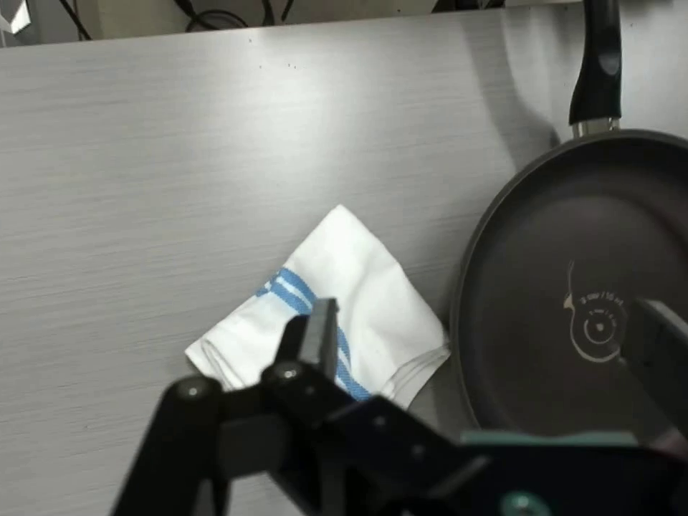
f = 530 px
By my estimate, the pan near <559, 230> is 43 centimetres from the camera.
The towel near <380, 300> appears at a camera distance of 42 centimetres.
Along the camera's viewing axis, point <413, 269> is 43 centimetres out.
From where the picture was taken, point <408, 54> is about 45 centimetres away.
Seen from the camera, point <583, 368> lies at a depth of 43 centimetres.
